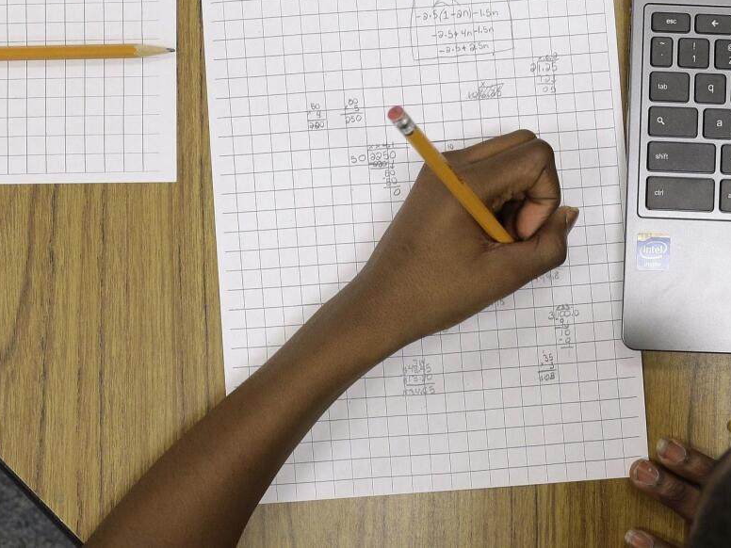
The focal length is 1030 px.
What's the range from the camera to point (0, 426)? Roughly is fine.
~55 cm
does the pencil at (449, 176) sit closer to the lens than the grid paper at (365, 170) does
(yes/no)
Yes
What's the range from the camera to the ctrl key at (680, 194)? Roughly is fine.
~52 cm
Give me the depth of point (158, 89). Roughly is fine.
~56 cm
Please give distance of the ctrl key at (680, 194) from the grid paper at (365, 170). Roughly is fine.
~17 cm
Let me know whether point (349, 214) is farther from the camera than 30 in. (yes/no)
No
